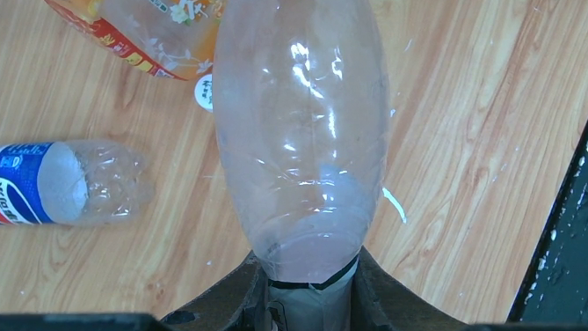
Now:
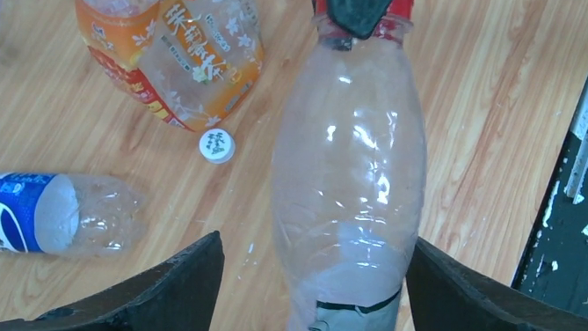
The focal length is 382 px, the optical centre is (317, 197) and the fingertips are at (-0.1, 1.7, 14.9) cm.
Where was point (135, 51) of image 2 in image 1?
out of view
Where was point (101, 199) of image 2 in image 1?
[99, 166]
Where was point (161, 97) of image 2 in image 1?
[139, 47]
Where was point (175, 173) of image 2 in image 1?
[175, 128]
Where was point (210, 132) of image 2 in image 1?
[204, 79]
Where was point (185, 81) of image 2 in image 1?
[164, 24]
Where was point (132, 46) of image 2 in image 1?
out of view
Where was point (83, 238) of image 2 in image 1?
[89, 207]
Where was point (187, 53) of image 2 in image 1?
out of view
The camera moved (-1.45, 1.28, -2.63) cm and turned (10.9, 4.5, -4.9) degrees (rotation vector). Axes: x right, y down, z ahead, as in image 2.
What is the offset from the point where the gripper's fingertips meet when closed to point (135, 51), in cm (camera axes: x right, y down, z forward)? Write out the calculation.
In image 1: out of view, so can't triangulate
Depth by eye ≈ 22.9 cm
Right of the camera ≈ -11.0 cm
Down from the camera ≈ -8.9 cm
Offset = (right, down, depth) - fingertips = (-11.0, -8.9, 22.9) - (-0.1, 1.7, 14.9) = (-10.9, -10.6, 8.0) cm
Between the fingers? no
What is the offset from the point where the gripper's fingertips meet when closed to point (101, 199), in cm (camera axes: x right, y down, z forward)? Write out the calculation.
In image 1: (99, 166)
Lens distortion: small
Without the rotation = (99, 166) rotated by (-10.9, -4.5, 4.9) degrees = (58, 218)
Shift in x = 58 - 101 = -43 px
Pixels from centre = 58 - 317 = -259 px
Depth = (focal length × move right - pixels from centre × move ahead) / shift = (382 × (-1.45) - (-259) × (-2.63)) / (-43) = (-553.9 - 681.17) / (-43) = -1235.07 / (-43) = 28.7 cm
Right of the camera = (x - centre x) × depth / focal length = (101 - 317) × 28.7 / 382 = -16.2 cm
Down from the camera = (y - centre y) × depth / focal length = (199 - 197) × 28.7 / 382 = 0.2 cm
Offset = (right, down, depth) - fingertips = (-16.2, 0.2, 28.7) - (-0.1, 1.7, 14.9) = (-16.1, -1.5, 13.8) cm
Between the fingers? no
